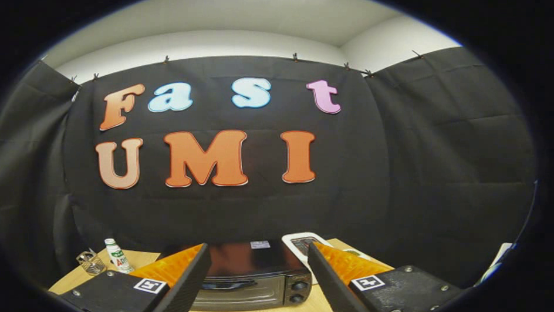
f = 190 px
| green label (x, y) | (118, 254) |
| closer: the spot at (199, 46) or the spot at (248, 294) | spot at (248, 294) |
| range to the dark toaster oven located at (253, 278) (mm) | 345 |
